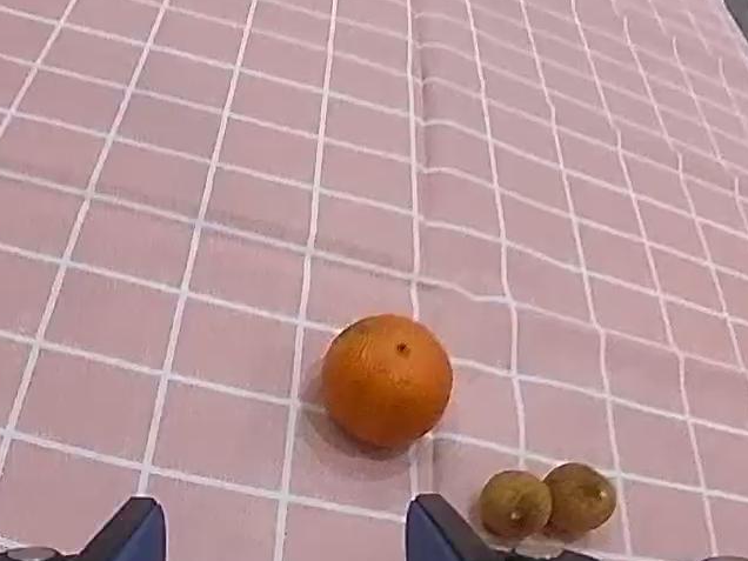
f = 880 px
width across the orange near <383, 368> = 1.8 inches
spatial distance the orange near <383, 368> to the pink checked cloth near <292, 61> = 8.7 inches
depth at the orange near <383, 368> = 11.5 inches
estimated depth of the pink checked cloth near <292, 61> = 17.7 inches
